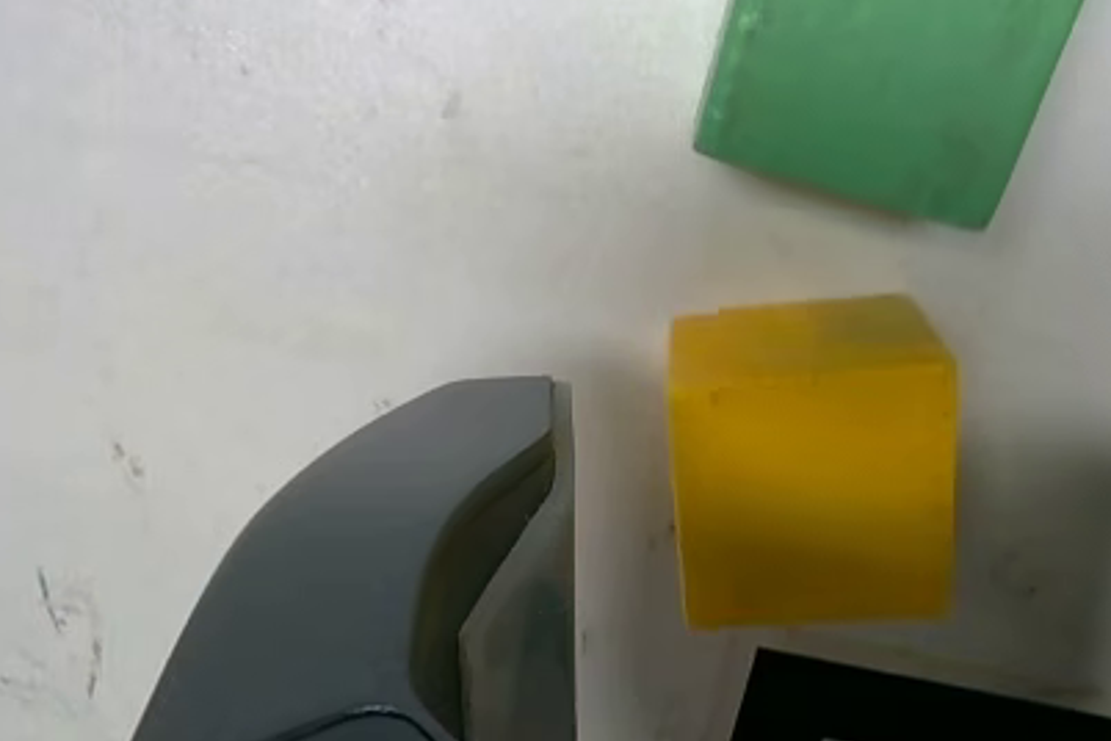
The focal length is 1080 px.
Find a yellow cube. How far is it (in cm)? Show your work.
Location: (813, 413)
Opposite edges: (672, 467), (953, 454)
Span in the image = √((953 - 672)² + (467 - 454)²) = 281 px
Real span ≈ 3.7 cm
Depth = focal length · real span / span in the image = 1080 · 3.7 / 281 = 14.2 cm
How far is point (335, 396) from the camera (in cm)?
19.9
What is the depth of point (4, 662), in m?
0.24
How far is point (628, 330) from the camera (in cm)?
18.7
